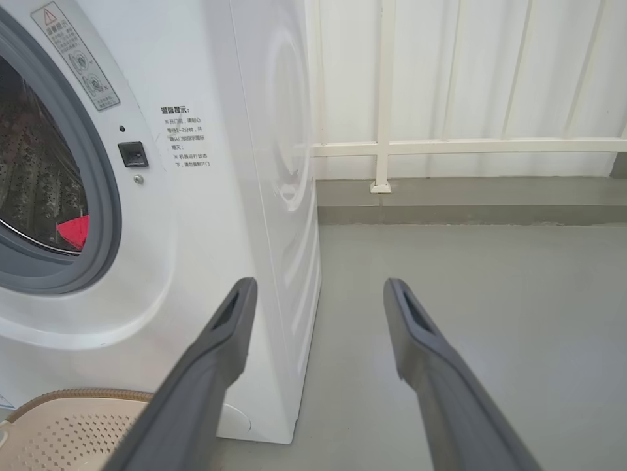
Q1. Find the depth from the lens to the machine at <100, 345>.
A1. around 0.380 m

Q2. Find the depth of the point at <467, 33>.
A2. around 0.990 m

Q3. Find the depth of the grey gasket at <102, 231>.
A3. around 0.313 m

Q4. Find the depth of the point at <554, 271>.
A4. around 0.811 m

